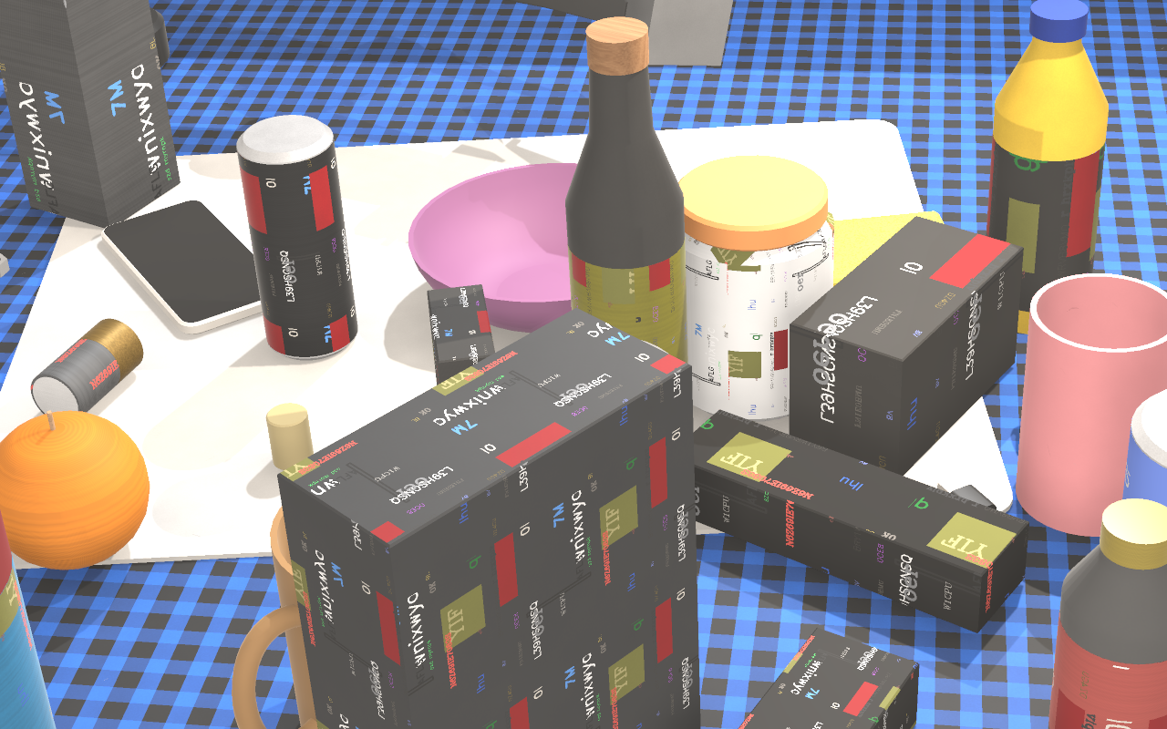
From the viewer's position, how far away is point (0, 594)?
80.0cm

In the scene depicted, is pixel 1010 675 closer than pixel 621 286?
Yes

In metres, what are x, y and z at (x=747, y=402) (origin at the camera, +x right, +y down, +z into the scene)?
(0.087, 0.020, 1.120)

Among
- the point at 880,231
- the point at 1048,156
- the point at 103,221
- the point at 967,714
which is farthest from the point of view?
the point at 103,221

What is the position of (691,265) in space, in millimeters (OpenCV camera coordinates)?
(56, -51, 1090)

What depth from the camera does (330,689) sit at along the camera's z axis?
81.7cm

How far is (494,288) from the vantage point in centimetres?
125.5

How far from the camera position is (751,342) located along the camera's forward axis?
1099 millimetres

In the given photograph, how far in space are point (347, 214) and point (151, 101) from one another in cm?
14.5

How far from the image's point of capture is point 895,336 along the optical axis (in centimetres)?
106.0

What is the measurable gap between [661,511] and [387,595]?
139 millimetres

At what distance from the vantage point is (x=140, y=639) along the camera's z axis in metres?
1.013

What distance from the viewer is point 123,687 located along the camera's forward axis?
38.77 inches

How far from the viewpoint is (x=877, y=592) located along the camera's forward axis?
1009 millimetres

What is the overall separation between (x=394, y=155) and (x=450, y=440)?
25.84 inches

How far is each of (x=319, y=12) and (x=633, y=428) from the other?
89.6 centimetres

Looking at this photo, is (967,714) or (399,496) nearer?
(399,496)

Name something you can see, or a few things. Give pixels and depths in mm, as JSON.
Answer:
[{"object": "box", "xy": [904, 343], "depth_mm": 1054}, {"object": "bottle", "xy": [626, 200], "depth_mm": 1035}]
